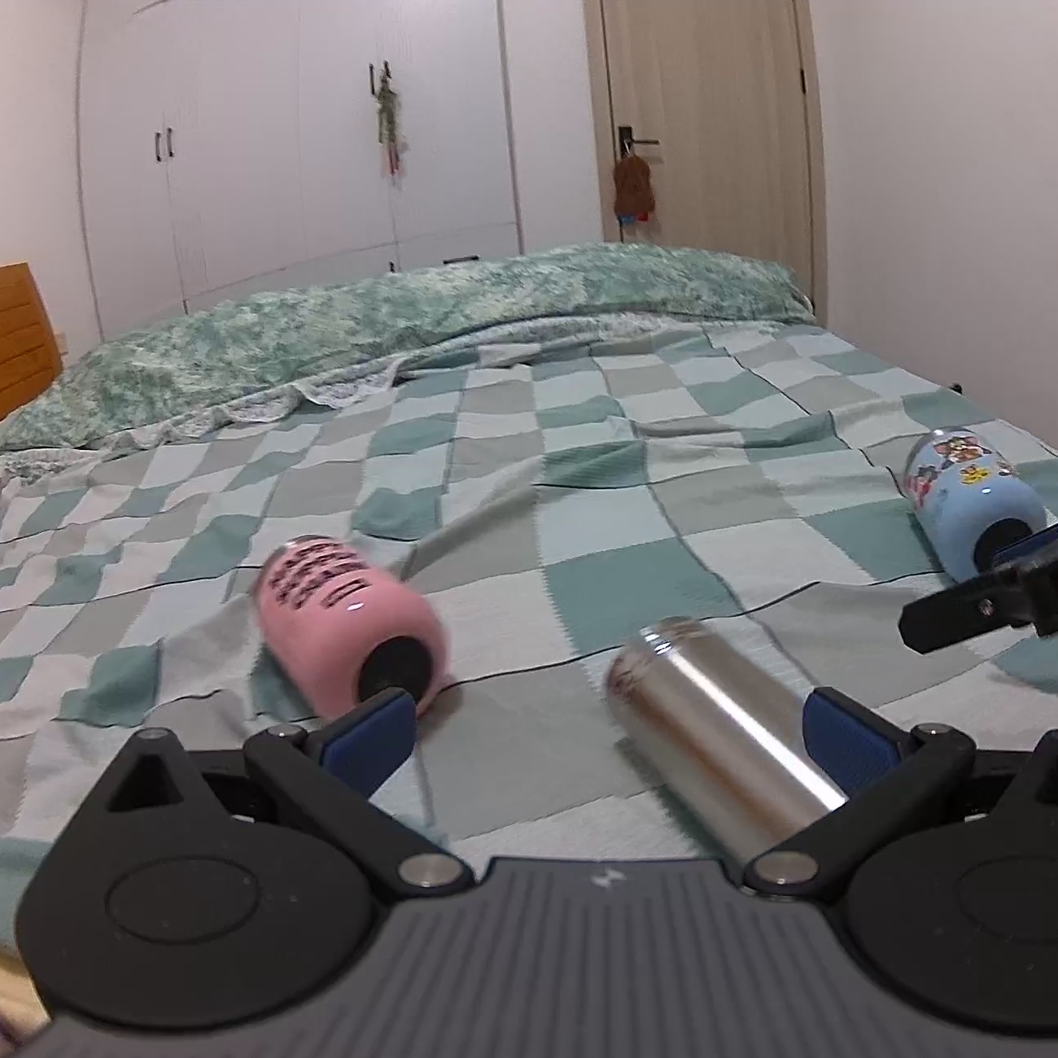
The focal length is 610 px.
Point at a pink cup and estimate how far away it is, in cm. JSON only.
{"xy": [349, 633], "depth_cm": 25.5}
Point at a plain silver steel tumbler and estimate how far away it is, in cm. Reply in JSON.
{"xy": [719, 729], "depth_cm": 21.1}
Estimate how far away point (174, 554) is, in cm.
47.4
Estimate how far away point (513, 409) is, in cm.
72.1
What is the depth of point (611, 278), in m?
0.973
